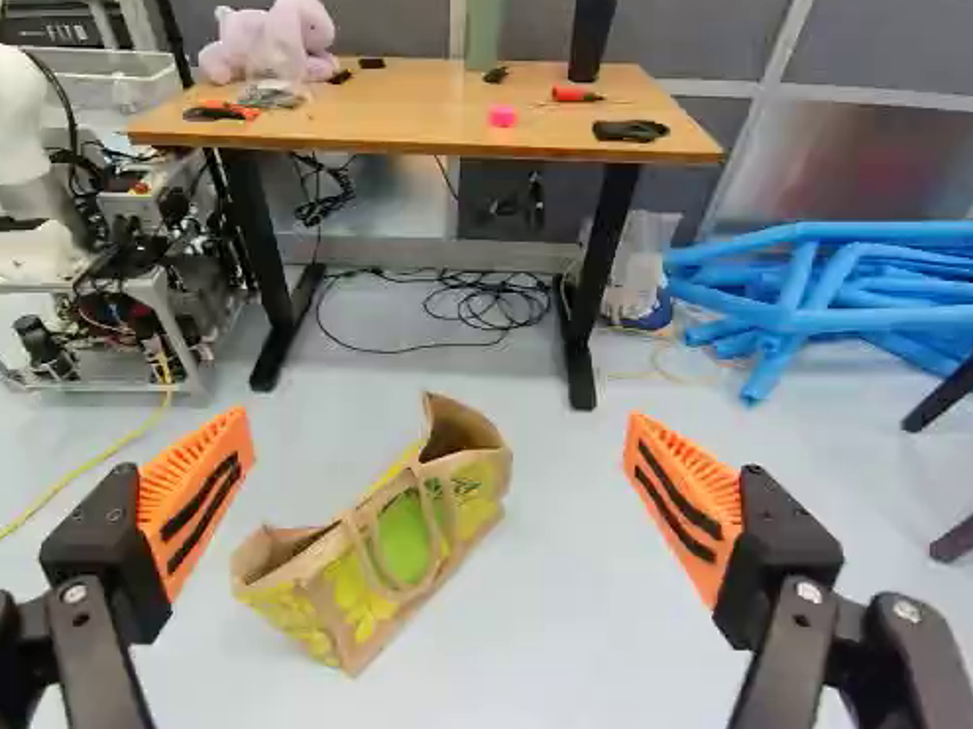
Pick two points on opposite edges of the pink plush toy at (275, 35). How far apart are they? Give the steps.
True size: about 24.4 cm
Edge pixels: (218, 37), (332, 34)
Apparent size = sqrt((332 - 218)^2 + (37 - 34)^2) = 114 px
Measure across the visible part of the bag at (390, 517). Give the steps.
True size: about 46.9 cm
Edge pixels: (280, 628), (487, 421)
Apparent size = sqrt((487 - 280)^2 + (628 - 421)^2) = 293 px
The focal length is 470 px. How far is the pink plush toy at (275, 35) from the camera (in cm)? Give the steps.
Depth = focal length * true size / apparent size = 470 * 24.4 / 114 = 100.6 cm
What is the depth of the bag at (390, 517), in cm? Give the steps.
Depth = focal length * true size / apparent size = 470 * 46.9 / 293 = 75.2 cm
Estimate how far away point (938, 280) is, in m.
1.355
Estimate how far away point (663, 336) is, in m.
1.480
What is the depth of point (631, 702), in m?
0.794
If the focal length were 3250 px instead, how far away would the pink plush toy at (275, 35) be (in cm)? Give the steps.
Depth = focal length * true size / apparent size = 3250 * 24.4 / 114 = 695.6 cm
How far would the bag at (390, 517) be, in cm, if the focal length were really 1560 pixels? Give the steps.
Depth = focal length * true size / apparent size = 1560 * 46.9 / 293 = 249.7 cm
